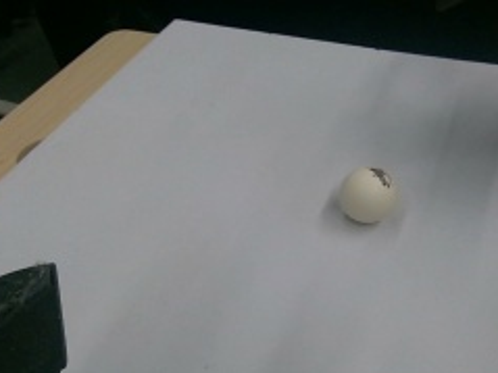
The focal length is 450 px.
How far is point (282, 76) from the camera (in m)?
0.468
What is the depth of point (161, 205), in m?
0.364
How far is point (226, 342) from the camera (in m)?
0.284
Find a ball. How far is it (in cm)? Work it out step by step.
Location: (369, 192)
Edge pixels: (336, 195), (399, 195)
Size in the image = 399 - 336 = 63 px
Real size ≈ 4.2 cm
Distance from the camera = focal length · real size / size in the image = 450 · 4.2 / 63 = 30.0 cm
